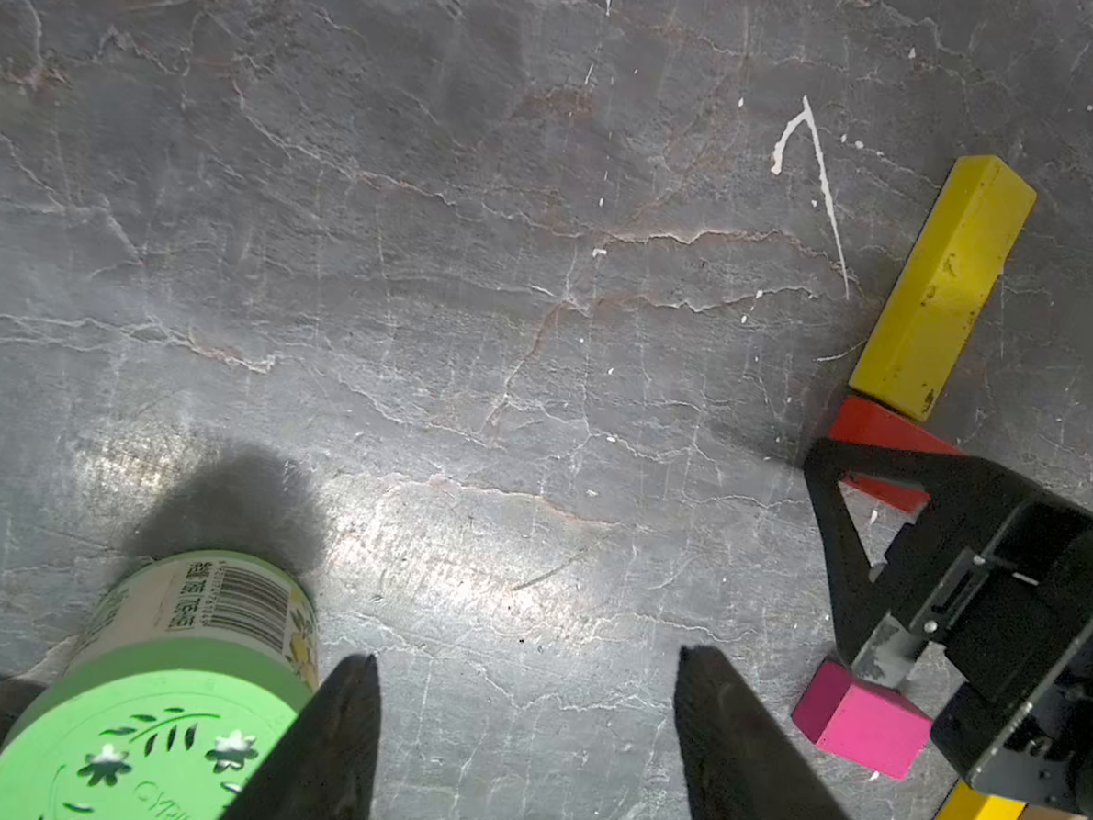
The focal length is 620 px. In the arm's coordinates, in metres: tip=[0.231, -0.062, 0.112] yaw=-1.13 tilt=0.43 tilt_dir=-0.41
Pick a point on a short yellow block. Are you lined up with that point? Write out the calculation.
Short yellow block: pixel (975, 818)
Spot straight below the gripper: (422, 464)
Gap right in the picture ≈ 0.255 m
Gap up in the picture ≈ -0.197 m
Picture right, in the arm's axes = (cos(yaw), sin(yaw)) = (cos(-1.13), sin(-1.13)) = (0.427, -0.904)
Picture up, in the arm's axes = (-sin(yaw), cos(yaw)) = (0.904, 0.427)
Move = gap right × picture right + gap up × picture up = 0.255 × (0.427, -0.904) + (-0.197) × (0.904, 0.427) = (-0.069, -0.315) m
Goal = tip + move = (0.231, -0.062) + (-0.069, -0.315) = (0.162, -0.377) m
Length of the move = √((-0.069)² + (-0.315)²) = 0.322 m
Lined up (within 0.02 m)? 0.322 ≥ 0.02, so no
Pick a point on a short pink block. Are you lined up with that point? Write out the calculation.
Short pink block: pixel (859, 719)
Spot straight below the gripper: (422, 464)
Gap right in the picture ≈ 0.170 m
Gap up in the picture ≈ -0.119 m
Picture right, in the arm's axes = (cos(yaw), sin(yaw)) = (cos(-1.13), sin(-1.13)) = (0.427, -0.904)
Picture up, in the arm's axes = (-sin(yaw), cos(yaw)) = (0.904, 0.427)
Move = gap right × picture right + gap up × picture up = 0.170 × (0.427, -0.904) + (-0.119) × (0.904, 0.427) = (-0.035, -0.204) m
Goal = tip + move = (0.231, -0.062) + (-0.035, -0.204) = (0.196, -0.266) m
Length of the move = √((-0.035)² + (-0.204)²) = 0.207 m
Lined up (within 0.02 m)? 0.207 ≥ 0.02, so no
